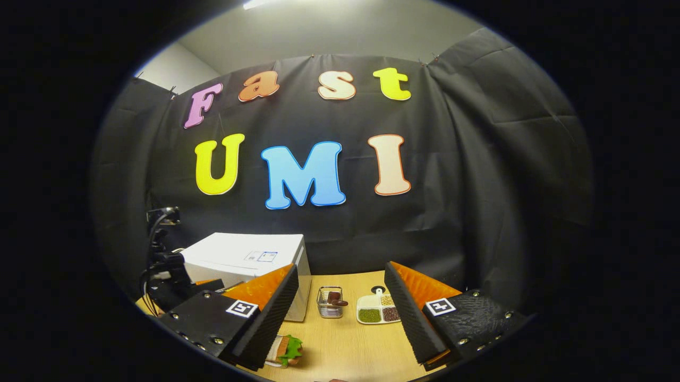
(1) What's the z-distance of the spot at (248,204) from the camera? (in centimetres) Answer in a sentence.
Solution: It's 69.2 centimetres away.
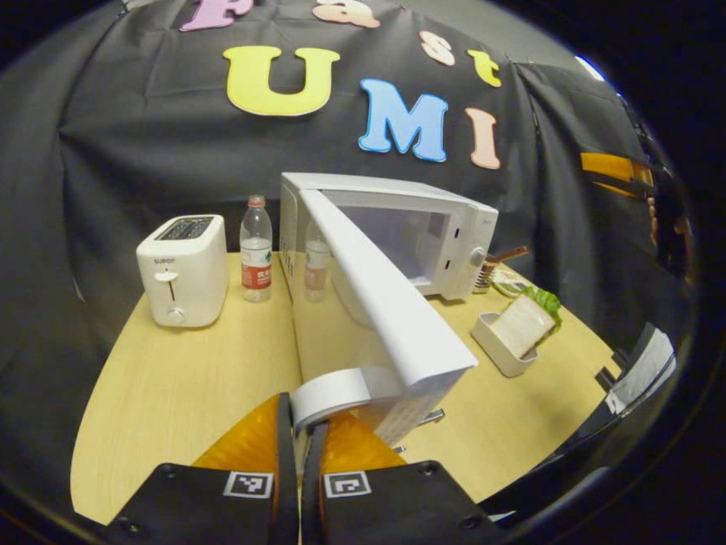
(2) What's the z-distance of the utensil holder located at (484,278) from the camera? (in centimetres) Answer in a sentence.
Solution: It's 70.7 centimetres away.
